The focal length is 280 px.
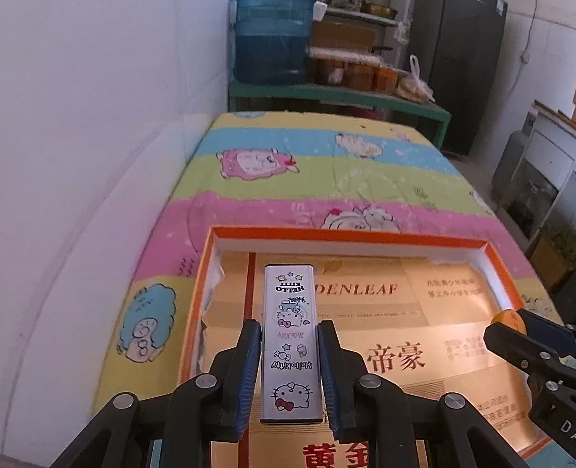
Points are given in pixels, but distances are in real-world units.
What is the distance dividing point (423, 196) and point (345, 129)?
259 mm

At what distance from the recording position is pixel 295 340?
0.11 metres

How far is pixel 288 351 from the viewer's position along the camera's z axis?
110 millimetres

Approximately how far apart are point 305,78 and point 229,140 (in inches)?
22.15

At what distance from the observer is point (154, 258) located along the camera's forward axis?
0.25 metres

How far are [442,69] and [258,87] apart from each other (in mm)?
1502

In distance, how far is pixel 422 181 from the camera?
0.42 metres

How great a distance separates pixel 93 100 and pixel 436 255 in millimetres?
354

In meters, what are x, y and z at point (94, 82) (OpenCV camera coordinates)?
(-0.150, -0.123, 0.154)

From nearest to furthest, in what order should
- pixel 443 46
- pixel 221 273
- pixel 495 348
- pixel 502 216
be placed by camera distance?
pixel 495 348, pixel 221 273, pixel 502 216, pixel 443 46

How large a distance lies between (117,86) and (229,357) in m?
0.24

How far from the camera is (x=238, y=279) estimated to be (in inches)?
9.41

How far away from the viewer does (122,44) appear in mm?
178

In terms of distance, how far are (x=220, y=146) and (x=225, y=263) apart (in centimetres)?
27.6

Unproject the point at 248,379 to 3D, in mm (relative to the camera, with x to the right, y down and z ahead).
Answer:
(-13, 47, 81)

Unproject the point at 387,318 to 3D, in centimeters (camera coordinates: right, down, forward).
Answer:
(8.3, 7.0, 21.3)

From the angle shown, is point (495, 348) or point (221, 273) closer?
point (495, 348)

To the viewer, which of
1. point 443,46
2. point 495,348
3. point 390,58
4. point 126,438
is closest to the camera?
point 126,438

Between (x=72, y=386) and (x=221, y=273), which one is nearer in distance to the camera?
(x=72, y=386)

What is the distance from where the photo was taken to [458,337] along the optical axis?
0.20 metres

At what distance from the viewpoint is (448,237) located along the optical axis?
10.18 inches

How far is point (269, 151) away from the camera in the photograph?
44.3 cm

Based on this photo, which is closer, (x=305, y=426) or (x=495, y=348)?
(x=495, y=348)
